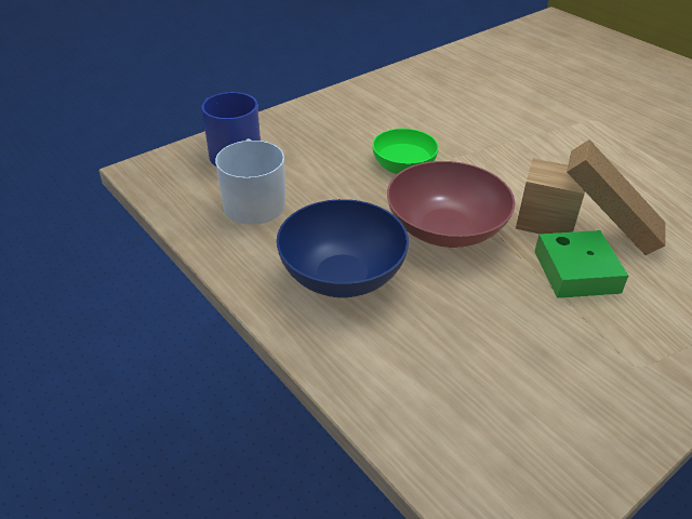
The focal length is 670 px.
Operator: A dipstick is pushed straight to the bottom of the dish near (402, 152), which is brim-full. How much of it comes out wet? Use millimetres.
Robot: 23 millimetres
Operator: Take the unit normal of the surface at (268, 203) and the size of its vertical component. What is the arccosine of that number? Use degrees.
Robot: 88°
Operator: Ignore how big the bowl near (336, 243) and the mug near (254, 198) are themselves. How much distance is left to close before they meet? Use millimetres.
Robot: 65 millimetres
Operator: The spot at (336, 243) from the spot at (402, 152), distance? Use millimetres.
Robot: 251 millimetres
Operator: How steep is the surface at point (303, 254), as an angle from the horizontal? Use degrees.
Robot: 41°
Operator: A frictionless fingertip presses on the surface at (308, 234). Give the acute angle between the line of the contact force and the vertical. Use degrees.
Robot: 54°
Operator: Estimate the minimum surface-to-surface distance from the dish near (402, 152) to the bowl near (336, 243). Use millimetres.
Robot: 151 millimetres
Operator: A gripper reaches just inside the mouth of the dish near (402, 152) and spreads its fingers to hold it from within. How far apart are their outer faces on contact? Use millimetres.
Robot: 99 millimetres
